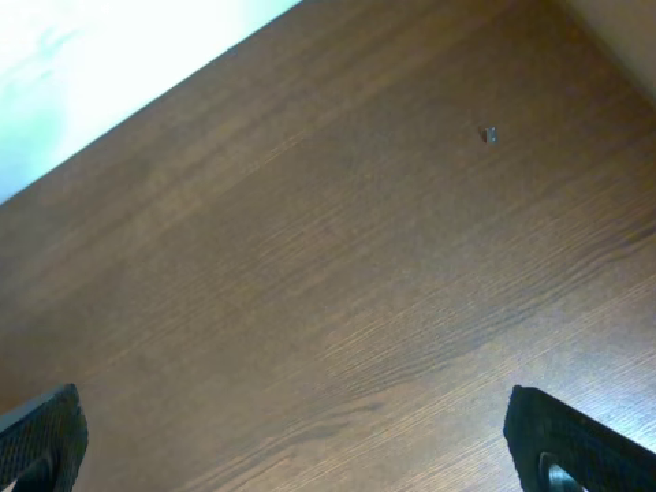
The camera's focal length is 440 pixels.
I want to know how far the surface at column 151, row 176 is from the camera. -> roughly 49.7 centimeters
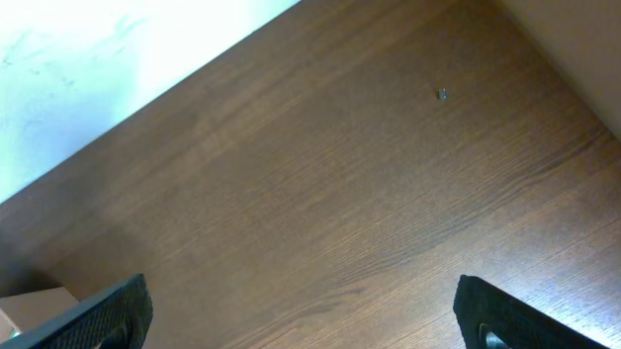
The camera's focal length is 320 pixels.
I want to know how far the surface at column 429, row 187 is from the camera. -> roughly 43.2 centimeters
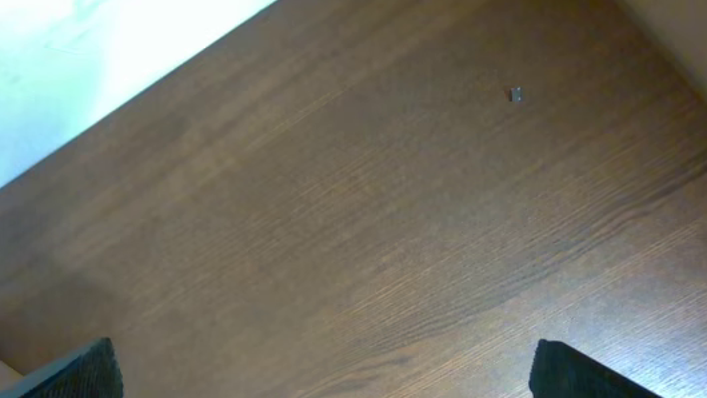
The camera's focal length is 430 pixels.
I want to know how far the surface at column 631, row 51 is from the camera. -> roughly 44.7 centimeters
